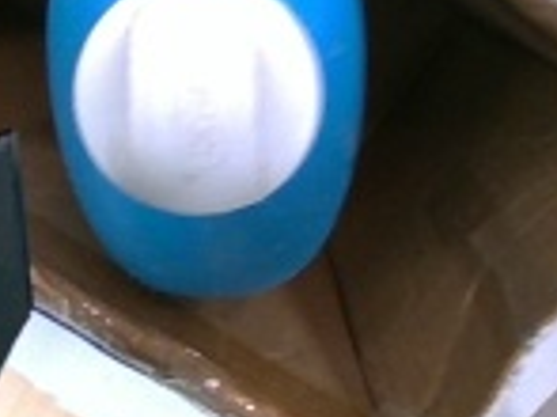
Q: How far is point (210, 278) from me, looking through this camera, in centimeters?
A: 14.2
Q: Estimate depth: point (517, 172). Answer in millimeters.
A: 194
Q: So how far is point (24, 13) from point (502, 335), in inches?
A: 7.7
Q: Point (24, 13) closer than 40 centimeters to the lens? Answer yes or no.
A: yes
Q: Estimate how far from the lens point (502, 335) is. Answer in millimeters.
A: 174
